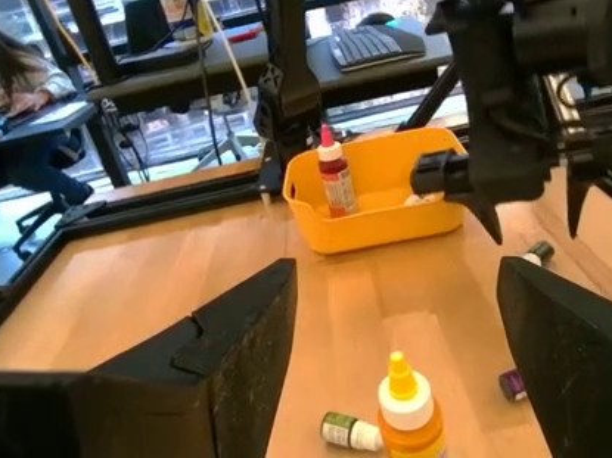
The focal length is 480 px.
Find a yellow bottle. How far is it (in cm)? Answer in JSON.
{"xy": [409, 413], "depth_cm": 23.3}
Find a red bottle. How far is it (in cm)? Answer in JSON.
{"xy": [334, 165], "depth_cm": 52.8}
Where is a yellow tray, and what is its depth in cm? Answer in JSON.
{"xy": [387, 221], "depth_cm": 50.2}
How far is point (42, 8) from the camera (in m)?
2.874
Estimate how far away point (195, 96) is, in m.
0.987
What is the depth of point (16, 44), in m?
2.361
